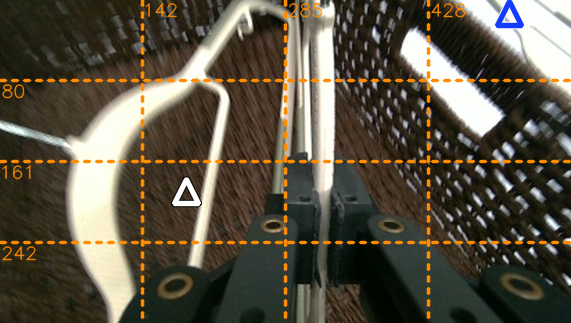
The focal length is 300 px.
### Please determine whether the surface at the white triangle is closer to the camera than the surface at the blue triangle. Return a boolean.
true

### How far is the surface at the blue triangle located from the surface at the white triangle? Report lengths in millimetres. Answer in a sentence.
From the surface at the blue triangle to the surface at the white triangle it is 437 mm.

